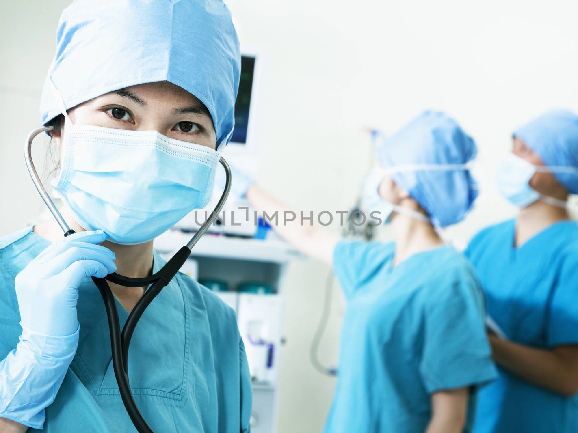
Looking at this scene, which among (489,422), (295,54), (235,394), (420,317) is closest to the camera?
(235,394)

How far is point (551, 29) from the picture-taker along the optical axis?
2.72m

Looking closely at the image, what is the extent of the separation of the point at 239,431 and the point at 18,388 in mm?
404

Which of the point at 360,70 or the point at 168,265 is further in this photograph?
the point at 360,70

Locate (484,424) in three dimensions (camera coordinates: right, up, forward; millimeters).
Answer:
(583, -621, 1616)

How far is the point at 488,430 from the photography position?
1594 mm

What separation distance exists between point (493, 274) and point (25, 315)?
4.85ft

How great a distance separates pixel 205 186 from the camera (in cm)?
77

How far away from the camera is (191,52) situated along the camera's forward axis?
2.36ft

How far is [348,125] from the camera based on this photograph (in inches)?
96.5

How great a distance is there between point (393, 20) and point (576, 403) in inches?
69.0

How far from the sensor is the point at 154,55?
0.69 meters

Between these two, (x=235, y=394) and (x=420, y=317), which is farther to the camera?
(x=420, y=317)

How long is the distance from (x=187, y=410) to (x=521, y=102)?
8.13 feet

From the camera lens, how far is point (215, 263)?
2030mm

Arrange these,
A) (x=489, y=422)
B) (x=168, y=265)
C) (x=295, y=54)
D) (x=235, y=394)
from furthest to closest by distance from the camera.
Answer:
(x=295, y=54)
(x=489, y=422)
(x=235, y=394)
(x=168, y=265)

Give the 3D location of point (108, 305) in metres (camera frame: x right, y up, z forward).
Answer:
(-0.21, -0.11, 0.64)

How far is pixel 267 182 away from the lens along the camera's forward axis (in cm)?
235

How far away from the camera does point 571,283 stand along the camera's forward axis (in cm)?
151

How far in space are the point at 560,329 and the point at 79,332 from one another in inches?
51.3

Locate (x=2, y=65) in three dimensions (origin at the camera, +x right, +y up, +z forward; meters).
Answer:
(-0.92, 0.48, 1.72)

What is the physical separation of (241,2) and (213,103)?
5.61 ft

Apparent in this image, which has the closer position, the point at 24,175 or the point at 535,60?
the point at 24,175
